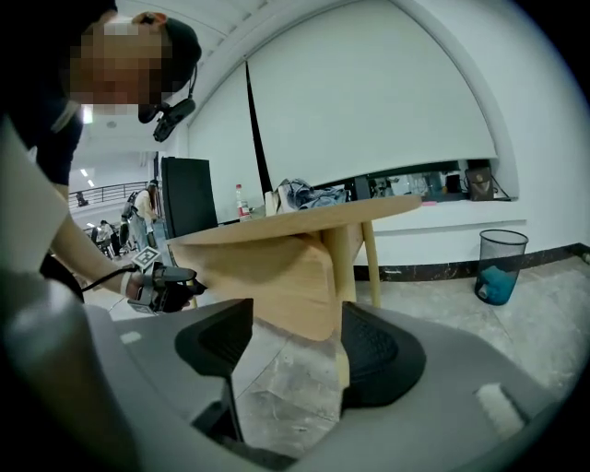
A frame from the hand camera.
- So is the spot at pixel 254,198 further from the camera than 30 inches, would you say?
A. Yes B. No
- A. Yes
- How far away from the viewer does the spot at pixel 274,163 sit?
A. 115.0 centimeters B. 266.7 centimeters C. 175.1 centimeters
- A. 115.0 centimeters
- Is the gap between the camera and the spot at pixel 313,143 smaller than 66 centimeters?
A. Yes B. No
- B. No
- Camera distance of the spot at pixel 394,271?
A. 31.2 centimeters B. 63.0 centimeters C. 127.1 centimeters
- B. 63.0 centimeters
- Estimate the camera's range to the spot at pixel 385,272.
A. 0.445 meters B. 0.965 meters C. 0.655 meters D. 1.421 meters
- C. 0.655 meters
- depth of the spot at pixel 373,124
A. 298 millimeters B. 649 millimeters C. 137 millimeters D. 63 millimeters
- B. 649 millimeters
